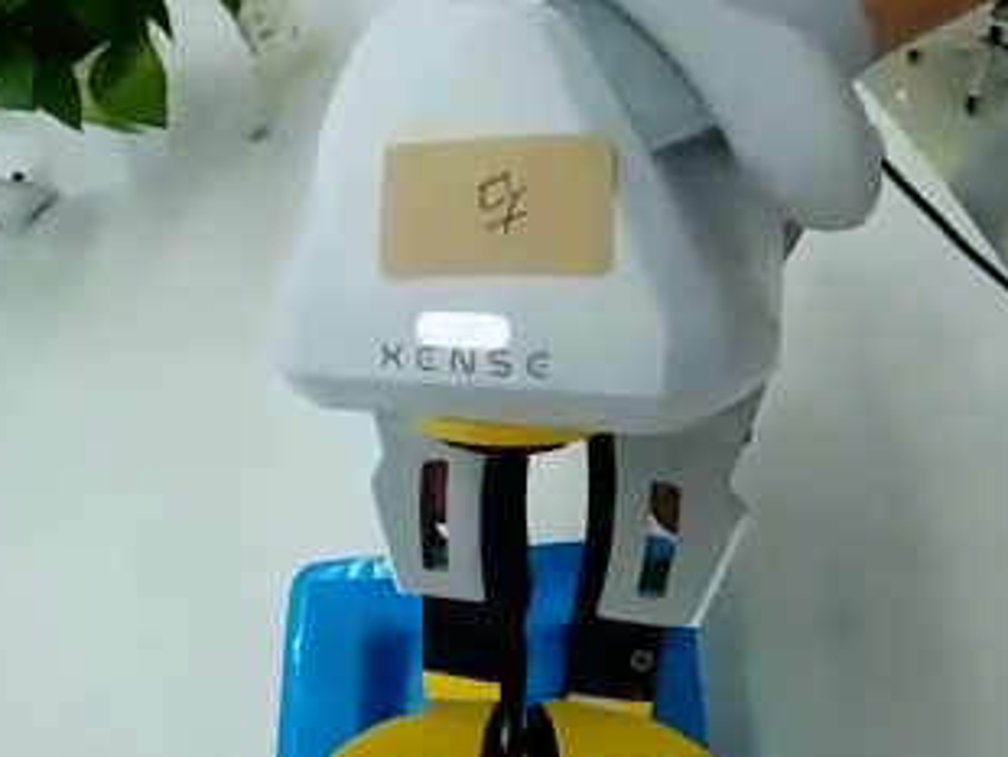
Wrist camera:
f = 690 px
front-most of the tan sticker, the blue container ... tan sticker
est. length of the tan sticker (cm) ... 2.5
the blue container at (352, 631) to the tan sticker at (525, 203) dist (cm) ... 19.5
